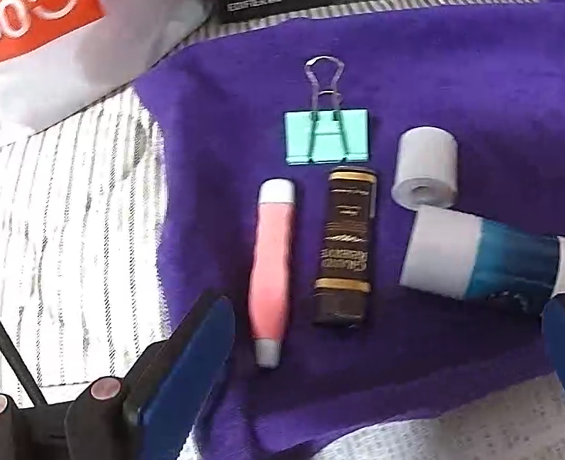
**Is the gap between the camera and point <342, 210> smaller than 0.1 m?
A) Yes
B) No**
B

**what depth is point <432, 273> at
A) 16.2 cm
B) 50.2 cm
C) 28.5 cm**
A

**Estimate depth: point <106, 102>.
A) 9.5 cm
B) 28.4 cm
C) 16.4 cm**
B

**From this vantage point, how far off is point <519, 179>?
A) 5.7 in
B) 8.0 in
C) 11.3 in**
B

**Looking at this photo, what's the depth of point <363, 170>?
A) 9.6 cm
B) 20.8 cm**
B

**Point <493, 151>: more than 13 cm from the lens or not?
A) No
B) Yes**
B

